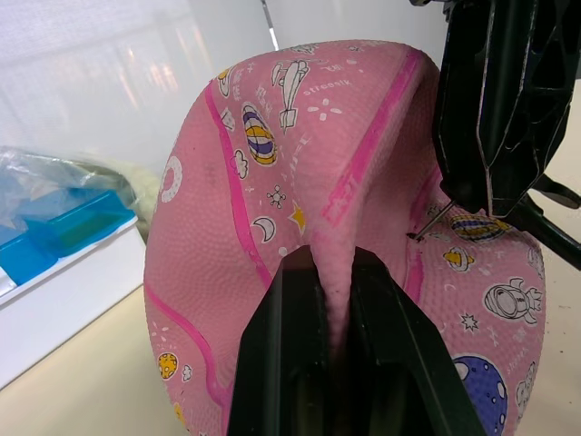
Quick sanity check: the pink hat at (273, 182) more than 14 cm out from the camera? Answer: no
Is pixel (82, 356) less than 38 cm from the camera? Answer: yes
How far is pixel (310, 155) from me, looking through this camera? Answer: 8.3 cm
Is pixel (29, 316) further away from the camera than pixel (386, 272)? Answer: yes
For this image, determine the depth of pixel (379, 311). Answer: 6.4 cm
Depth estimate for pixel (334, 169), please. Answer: 7.9 cm
